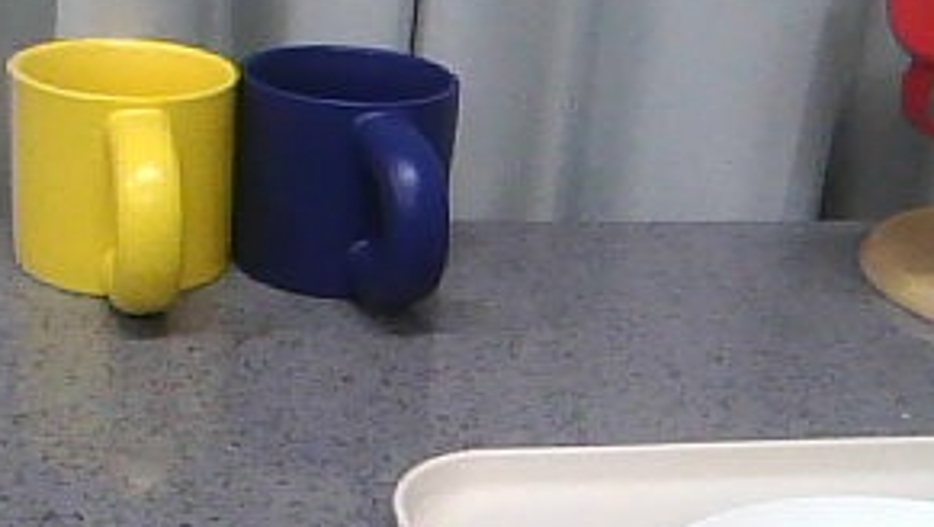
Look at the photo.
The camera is 243 mm above the table.
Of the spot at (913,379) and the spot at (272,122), the spot at (272,122) is higher.
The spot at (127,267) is 29 mm above the table.
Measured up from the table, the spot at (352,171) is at 55 mm.
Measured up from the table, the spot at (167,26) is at 85 mm.
